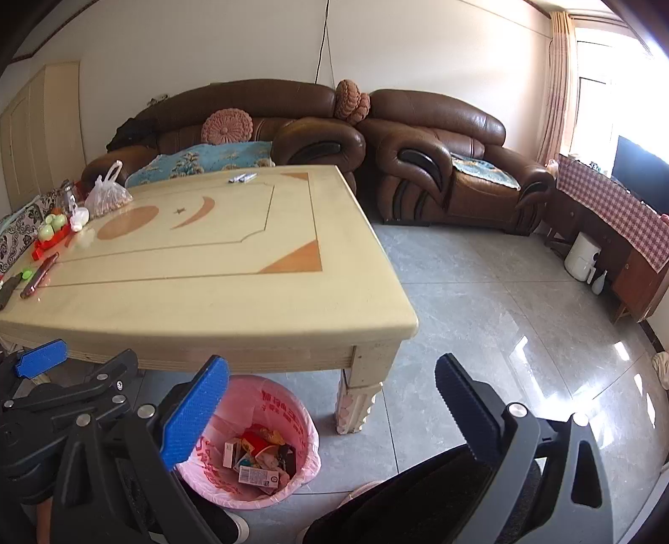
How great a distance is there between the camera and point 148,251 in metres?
0.427

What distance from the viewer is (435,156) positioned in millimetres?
1309

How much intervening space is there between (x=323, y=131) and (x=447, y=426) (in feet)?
4.433

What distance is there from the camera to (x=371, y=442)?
0.579 meters

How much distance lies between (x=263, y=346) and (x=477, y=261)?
1.378m

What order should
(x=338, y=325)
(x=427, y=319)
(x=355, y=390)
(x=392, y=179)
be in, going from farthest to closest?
(x=392, y=179) > (x=427, y=319) > (x=355, y=390) > (x=338, y=325)

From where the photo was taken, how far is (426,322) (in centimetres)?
94.8

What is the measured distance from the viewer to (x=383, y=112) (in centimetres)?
167.2

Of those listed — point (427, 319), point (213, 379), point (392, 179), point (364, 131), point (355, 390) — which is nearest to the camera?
point (213, 379)

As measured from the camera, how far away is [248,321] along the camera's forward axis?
1.014 ft

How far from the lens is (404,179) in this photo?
4.570 feet

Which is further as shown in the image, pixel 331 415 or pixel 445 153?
pixel 445 153

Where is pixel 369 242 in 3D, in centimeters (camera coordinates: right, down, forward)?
(6.6, -5.6, 48.0)

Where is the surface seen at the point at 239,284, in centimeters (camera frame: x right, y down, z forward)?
(-13.9, 1.8, 36.4)

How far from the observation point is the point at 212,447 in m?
0.418

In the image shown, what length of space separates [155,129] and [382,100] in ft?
5.788

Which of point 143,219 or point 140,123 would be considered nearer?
point 143,219

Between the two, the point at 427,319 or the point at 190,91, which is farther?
the point at 190,91

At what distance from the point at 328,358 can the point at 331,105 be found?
1.845 metres

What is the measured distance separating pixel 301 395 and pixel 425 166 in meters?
1.327

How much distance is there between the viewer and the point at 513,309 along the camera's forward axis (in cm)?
102.1

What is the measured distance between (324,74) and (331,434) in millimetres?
2287

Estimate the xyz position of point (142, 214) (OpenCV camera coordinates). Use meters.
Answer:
(-0.544, -0.171, 0.575)
